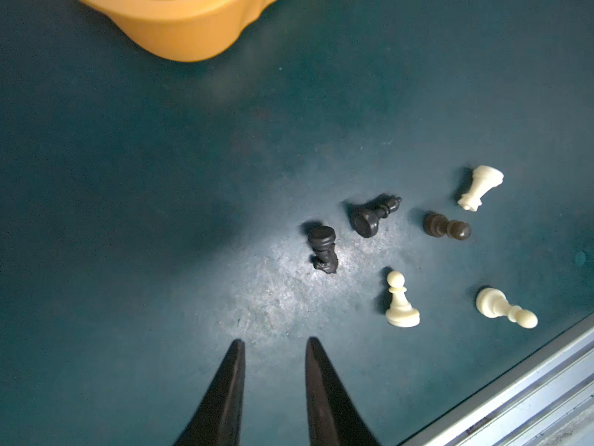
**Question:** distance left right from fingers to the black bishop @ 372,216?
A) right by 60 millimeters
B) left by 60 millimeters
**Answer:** A) right by 60 millimeters

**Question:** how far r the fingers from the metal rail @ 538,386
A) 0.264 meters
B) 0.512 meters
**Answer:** A) 0.264 meters

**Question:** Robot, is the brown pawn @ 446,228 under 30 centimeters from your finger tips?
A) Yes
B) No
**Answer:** A) Yes

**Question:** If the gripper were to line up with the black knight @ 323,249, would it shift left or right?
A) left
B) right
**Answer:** B) right

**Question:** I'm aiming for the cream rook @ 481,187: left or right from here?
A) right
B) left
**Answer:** A) right

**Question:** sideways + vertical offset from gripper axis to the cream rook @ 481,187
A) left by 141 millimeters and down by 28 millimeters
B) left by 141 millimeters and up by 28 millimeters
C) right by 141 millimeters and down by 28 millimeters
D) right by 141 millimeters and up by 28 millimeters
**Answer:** D) right by 141 millimeters and up by 28 millimeters

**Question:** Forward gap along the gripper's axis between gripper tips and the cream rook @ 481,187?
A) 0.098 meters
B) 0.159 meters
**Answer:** A) 0.098 meters

